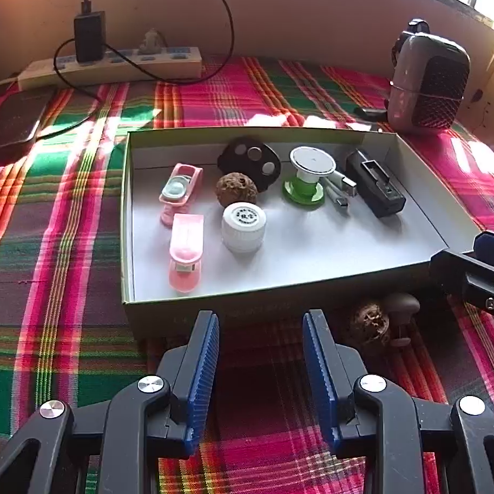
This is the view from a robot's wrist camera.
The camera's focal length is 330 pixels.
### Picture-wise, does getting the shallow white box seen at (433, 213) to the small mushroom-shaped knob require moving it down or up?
Down.

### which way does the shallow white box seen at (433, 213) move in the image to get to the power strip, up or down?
Up.

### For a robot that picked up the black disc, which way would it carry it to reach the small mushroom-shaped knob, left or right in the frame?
Right.

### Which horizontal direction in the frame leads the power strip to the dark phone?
Left.

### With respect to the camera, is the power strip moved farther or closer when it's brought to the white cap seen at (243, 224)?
Closer.

